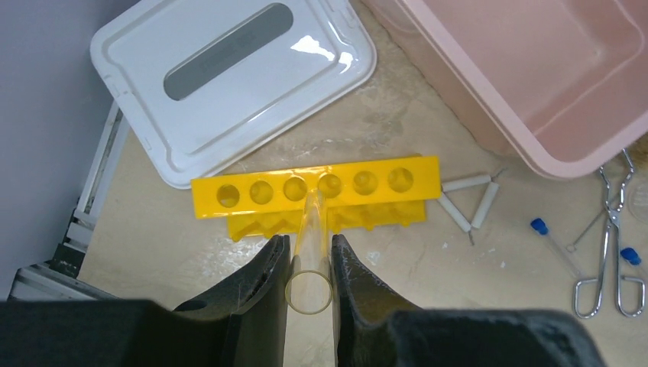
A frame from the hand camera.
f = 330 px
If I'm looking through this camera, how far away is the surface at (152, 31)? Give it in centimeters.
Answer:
37.5 cm
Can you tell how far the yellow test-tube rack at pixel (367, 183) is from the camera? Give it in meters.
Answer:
0.297 m
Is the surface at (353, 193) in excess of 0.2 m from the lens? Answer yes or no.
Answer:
yes
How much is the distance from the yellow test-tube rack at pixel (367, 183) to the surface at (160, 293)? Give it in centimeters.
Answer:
30.6 cm
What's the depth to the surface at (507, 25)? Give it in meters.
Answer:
0.361 m
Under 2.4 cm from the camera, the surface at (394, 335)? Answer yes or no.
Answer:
no
